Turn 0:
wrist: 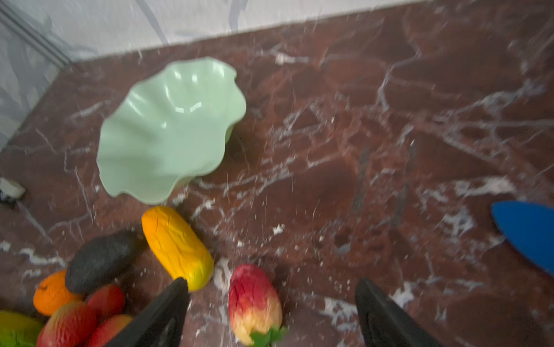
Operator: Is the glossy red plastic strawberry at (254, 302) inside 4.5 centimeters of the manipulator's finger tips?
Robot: Nope
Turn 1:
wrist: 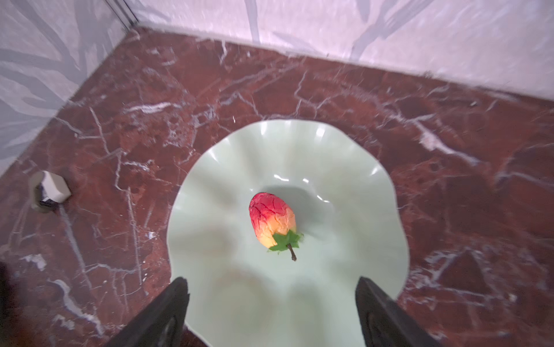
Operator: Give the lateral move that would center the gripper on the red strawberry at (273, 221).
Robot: Right 0.5 centimeters
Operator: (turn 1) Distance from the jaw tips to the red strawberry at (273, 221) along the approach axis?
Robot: 9.9 centimeters
